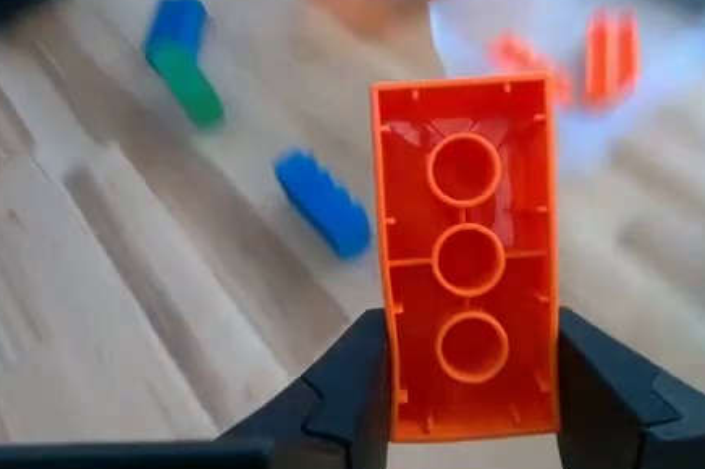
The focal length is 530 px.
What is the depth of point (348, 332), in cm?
9.5
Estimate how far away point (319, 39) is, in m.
0.396
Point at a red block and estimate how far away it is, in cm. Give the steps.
Pixel: (471, 254)
Opposite edges: (461, 80), (481, 437)
Size in the image = √((481 - 461)² + (437 - 80)²) = 358 px
Real size ≈ 6.3 cm
Distance = focal length × real size / size in the image = 530 × 6.3 / 358 = 9.3 cm
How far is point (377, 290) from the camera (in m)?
0.290
